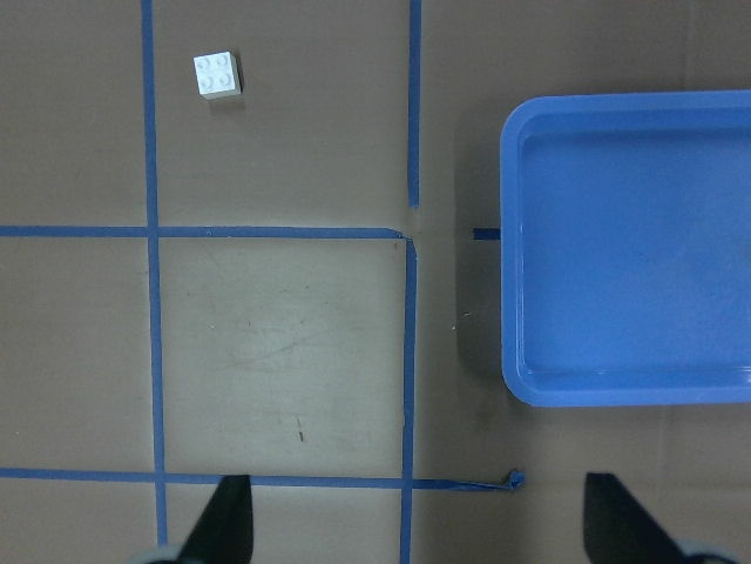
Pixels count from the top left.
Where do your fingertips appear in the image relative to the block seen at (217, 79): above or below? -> Below.
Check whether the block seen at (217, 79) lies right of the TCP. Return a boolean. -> False
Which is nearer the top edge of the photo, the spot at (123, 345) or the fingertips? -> The spot at (123, 345).
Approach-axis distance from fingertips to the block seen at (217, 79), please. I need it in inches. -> 13.6 in.
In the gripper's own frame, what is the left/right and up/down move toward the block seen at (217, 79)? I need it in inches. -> 6.1 in to the left / 8.0 in up.
